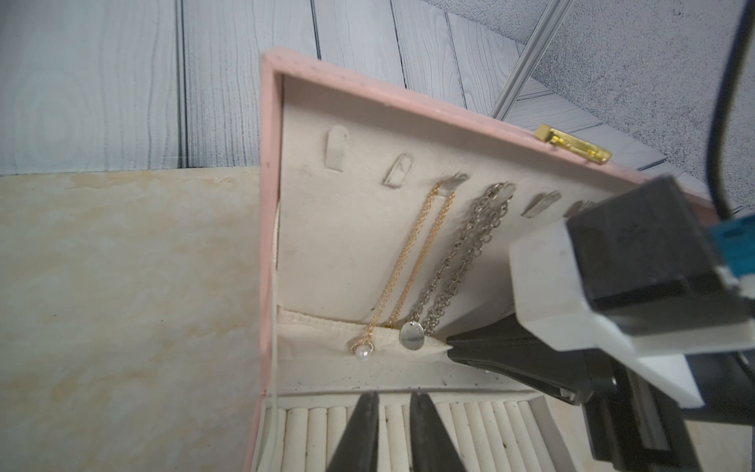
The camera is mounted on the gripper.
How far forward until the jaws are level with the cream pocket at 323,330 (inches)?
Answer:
2.4 in more.
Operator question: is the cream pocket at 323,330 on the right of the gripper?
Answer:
No
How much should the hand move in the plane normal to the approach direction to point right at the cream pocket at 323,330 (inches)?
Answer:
Move 1.5 in to the left and 1.1 in down.
